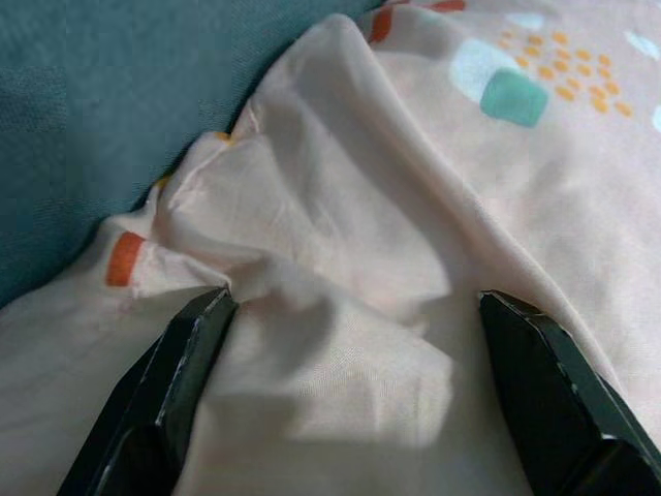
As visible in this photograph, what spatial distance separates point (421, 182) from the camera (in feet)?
0.391

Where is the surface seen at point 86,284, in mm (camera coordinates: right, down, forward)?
(-64, 10, 109)

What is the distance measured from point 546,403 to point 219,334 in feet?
0.232

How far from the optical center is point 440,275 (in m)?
0.116

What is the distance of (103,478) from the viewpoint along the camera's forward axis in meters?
0.062

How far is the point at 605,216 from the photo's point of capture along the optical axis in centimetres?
12.3

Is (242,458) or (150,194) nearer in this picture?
(242,458)

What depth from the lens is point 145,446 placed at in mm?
70

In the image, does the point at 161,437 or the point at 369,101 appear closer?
the point at 161,437

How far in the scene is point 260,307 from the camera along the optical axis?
4.14 inches

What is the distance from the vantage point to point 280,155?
0.451 feet

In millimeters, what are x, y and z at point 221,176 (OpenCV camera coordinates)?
(-35, -22, 133)

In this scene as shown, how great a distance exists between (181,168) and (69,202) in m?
0.034

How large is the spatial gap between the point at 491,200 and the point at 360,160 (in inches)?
1.61

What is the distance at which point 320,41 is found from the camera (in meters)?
0.151

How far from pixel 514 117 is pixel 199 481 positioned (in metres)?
0.135

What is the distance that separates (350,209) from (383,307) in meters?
0.033

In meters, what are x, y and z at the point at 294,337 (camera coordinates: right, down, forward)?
(-0.008, 0.021, 0.095)

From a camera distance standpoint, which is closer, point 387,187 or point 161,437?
point 161,437

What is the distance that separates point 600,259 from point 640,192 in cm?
3.2

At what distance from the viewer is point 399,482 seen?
8.1 centimetres
